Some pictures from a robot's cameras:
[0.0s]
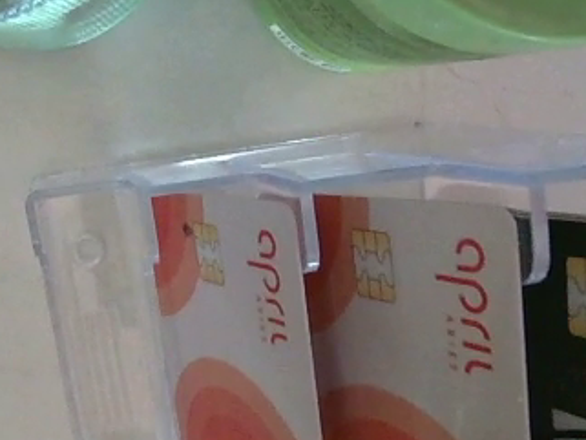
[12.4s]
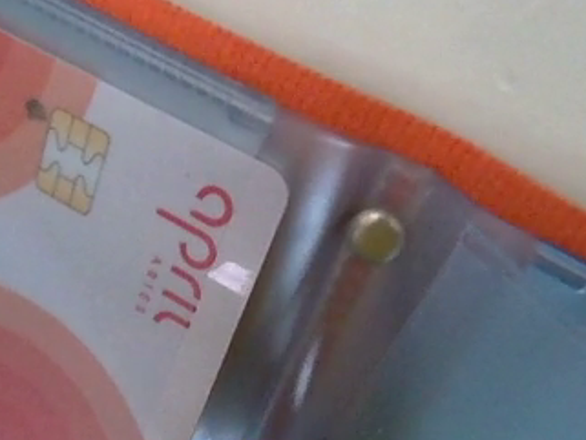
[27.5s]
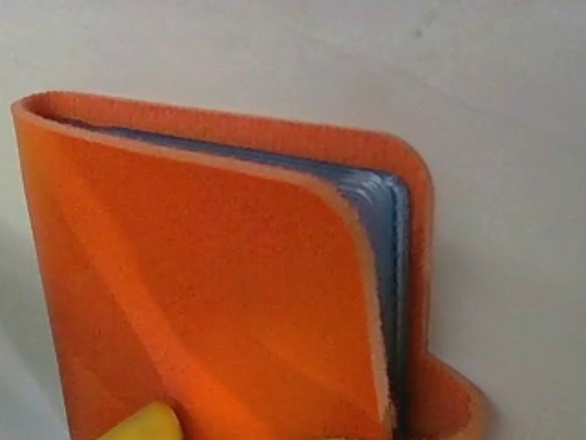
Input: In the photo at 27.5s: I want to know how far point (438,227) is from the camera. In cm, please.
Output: 9.0
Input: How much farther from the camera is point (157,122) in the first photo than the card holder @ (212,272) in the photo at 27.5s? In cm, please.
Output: 7.8
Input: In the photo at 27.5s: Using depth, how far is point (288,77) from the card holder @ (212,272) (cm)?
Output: 2.8
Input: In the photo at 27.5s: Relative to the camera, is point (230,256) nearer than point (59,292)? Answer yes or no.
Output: yes
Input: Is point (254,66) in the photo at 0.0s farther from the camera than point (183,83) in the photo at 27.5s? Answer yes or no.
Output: yes
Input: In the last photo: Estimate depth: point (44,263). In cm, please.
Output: 11.9
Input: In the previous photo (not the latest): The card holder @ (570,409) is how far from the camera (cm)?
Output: 7.8
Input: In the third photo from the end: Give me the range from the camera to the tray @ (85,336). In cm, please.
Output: 17.8
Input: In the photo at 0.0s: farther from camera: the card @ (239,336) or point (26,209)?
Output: point (26,209)
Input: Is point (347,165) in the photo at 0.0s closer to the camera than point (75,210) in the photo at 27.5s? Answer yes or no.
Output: no
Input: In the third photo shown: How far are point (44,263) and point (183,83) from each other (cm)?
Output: 4.0
